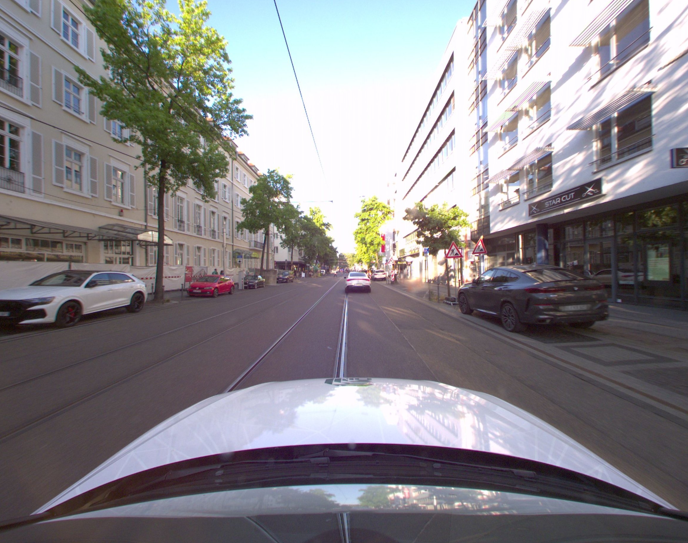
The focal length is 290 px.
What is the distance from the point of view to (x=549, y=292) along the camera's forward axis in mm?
6535

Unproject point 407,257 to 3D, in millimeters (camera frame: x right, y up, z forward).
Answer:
(9849, 2259, 44998)

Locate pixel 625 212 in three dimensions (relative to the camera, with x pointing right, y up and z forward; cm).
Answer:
(1047, 216, 1065)

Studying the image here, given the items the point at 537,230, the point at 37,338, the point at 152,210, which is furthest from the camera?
the point at 152,210

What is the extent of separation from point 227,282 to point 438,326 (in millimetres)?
16824

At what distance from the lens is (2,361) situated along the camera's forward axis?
5.11 meters

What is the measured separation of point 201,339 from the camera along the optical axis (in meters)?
6.72

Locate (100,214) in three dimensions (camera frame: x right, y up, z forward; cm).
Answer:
(-1383, 322, 1627)

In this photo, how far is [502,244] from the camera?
19417mm

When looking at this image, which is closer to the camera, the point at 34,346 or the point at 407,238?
the point at 34,346

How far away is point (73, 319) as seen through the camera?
29.5 ft

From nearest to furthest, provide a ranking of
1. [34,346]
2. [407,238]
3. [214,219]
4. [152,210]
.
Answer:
1. [34,346]
2. [152,210]
3. [214,219]
4. [407,238]

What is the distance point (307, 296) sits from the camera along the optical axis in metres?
16.9

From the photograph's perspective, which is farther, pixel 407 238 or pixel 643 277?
pixel 407 238

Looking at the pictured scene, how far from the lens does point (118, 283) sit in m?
11.0

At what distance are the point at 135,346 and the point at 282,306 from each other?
21.4 ft

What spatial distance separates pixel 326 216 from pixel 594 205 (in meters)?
61.5

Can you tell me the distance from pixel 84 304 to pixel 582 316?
14016 mm

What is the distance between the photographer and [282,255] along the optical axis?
217ft

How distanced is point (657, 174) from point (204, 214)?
3032 cm

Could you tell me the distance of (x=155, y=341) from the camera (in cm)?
653

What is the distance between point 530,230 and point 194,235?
26157mm

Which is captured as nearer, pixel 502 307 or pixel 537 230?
pixel 502 307
